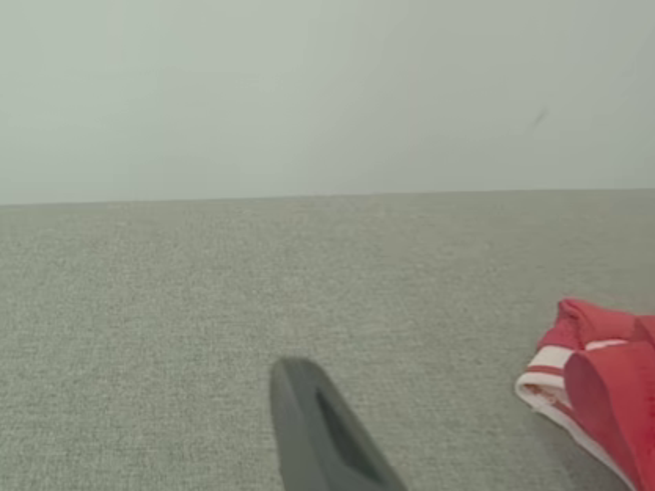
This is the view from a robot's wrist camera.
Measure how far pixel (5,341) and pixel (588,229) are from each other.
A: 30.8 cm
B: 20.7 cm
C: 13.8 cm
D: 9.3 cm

A

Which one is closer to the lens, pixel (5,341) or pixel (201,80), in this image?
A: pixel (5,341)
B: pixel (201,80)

A

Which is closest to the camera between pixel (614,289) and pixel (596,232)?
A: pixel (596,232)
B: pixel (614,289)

B

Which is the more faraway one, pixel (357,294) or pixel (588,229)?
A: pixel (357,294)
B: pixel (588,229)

B

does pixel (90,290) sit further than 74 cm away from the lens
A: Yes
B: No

B

